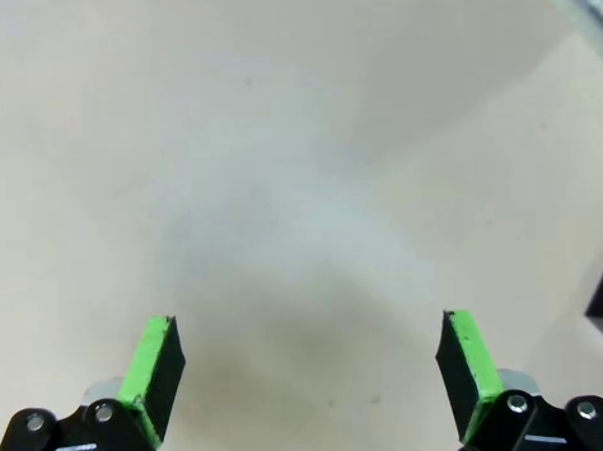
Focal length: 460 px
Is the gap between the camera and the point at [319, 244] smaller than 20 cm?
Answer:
No
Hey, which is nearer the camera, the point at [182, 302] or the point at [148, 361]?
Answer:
The point at [148, 361]
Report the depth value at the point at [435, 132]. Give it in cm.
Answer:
27 cm
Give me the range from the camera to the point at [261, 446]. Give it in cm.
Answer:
25 cm
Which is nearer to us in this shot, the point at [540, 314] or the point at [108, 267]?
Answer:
The point at [108, 267]
